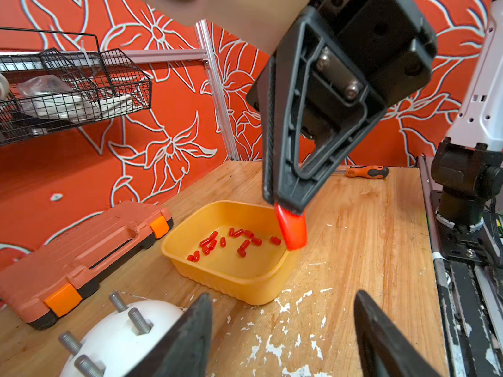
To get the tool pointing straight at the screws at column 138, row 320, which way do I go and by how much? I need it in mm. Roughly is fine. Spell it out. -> left one hundred twenty-nine millimetres and down one hundred six millimetres
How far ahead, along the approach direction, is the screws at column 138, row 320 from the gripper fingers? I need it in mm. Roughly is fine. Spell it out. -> fifty-seven millimetres
